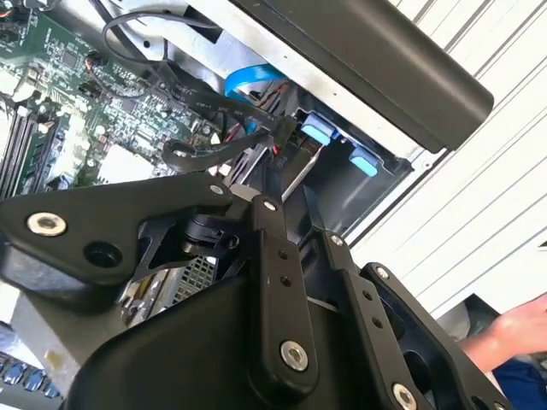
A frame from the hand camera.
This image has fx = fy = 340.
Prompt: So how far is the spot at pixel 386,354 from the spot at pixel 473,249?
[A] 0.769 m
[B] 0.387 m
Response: B

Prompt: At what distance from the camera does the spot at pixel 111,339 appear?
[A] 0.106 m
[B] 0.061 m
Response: B

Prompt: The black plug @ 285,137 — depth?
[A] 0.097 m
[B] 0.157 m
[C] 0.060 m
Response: B

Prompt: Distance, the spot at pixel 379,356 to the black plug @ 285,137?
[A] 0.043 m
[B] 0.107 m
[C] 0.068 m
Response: B

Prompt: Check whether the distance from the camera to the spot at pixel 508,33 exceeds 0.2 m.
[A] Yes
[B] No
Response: A

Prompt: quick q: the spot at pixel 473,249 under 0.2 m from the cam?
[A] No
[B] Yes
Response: A

